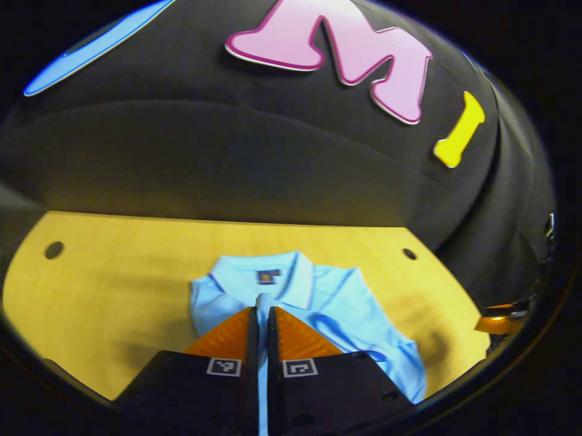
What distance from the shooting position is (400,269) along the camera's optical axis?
1.296 feet

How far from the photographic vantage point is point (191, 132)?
200mm

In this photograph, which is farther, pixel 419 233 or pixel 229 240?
pixel 419 233

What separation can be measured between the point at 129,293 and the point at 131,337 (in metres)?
0.075

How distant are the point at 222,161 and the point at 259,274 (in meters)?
0.207

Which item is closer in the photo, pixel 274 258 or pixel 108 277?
pixel 108 277

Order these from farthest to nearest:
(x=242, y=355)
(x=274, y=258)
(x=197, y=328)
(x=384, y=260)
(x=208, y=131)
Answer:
(x=384, y=260) → (x=274, y=258) → (x=208, y=131) → (x=197, y=328) → (x=242, y=355)

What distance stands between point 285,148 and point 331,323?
0.284m

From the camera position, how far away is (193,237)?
31.7cm

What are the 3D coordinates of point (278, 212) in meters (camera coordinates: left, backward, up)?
(0.024, -0.377, 0.011)

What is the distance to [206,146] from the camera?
22.4 cm

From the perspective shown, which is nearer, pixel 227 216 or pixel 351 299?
pixel 351 299

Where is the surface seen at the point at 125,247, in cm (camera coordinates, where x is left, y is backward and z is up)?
(27.7, -23.7, -5.6)

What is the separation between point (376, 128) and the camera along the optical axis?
262 millimetres

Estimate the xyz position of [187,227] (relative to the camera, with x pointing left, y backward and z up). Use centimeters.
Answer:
(19.7, -33.1, -2.0)

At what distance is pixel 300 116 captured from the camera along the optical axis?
0.733 feet

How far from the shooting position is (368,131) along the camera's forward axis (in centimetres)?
26.5

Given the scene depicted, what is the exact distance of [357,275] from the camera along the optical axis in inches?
13.09

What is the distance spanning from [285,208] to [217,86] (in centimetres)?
26.8

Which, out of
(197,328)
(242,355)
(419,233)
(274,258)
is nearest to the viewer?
(242,355)

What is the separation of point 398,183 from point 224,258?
0.401 metres

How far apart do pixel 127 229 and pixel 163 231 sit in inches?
3.16

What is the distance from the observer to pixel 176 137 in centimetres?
19.6
